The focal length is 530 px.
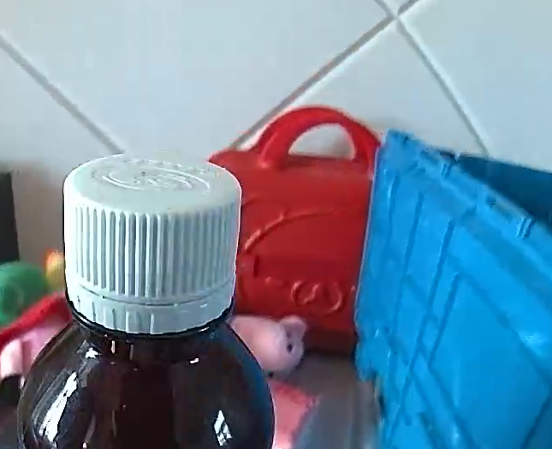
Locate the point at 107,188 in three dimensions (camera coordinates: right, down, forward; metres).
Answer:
(-0.026, -0.006, 0.079)

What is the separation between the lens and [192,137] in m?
0.717

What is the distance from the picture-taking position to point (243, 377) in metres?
0.093

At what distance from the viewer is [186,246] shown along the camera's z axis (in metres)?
0.077

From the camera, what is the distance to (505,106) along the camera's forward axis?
0.725 m

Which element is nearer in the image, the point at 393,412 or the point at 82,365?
the point at 82,365

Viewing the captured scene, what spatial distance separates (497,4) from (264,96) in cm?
37.6

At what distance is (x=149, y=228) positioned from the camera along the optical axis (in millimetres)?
74

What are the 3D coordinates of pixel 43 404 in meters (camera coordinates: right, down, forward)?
(-0.041, 0.032, 0.084)

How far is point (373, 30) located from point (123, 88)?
0.349 metres

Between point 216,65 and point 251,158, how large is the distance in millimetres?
166

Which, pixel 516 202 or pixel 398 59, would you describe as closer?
pixel 516 202

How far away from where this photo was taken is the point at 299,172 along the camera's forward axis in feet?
1.949

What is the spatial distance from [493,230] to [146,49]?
52.9 cm

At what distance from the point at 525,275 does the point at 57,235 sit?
2.206ft

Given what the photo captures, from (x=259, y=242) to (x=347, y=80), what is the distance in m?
0.272

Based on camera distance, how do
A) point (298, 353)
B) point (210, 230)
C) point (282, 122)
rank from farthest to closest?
point (282, 122), point (298, 353), point (210, 230)

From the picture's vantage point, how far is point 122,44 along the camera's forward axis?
0.666 m

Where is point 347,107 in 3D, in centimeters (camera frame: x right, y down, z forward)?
(10.2, -16.2, 71.7)

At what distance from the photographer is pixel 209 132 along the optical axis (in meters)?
0.717

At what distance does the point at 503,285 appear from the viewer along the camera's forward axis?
0.272 m

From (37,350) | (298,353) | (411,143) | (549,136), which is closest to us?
(37,350)

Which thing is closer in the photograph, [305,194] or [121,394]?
[121,394]
